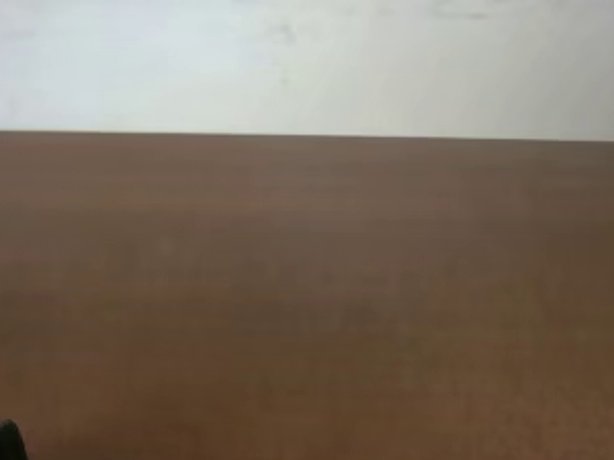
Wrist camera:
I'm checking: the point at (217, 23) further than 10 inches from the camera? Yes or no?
yes
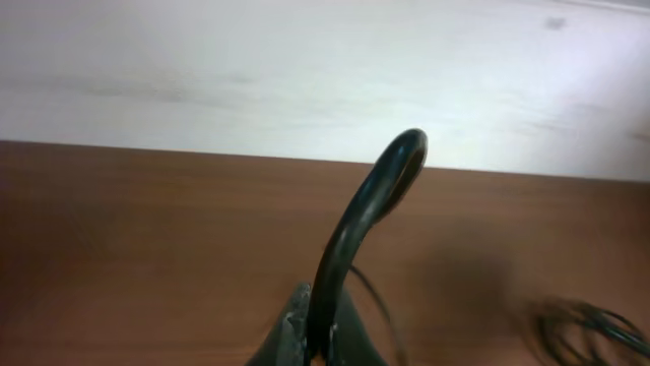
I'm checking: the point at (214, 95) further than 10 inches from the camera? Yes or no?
yes
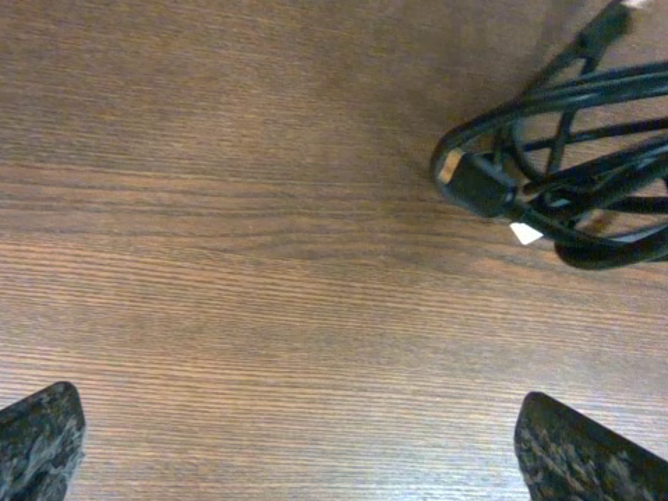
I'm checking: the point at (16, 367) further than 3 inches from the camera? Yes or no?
yes
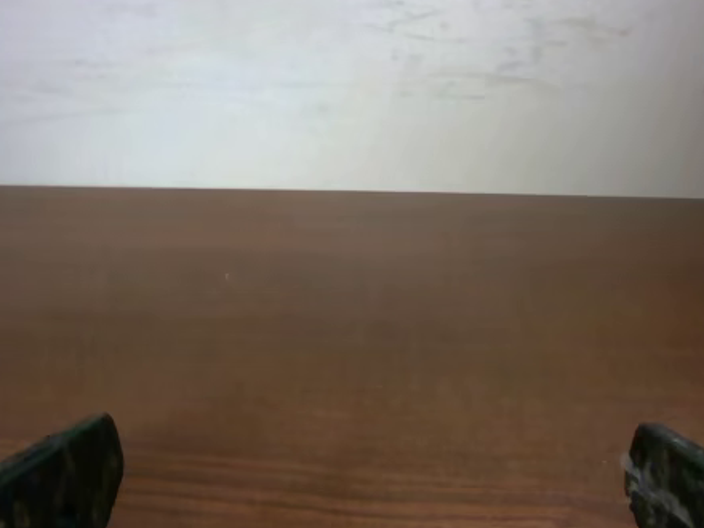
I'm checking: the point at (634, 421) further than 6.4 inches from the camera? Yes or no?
yes
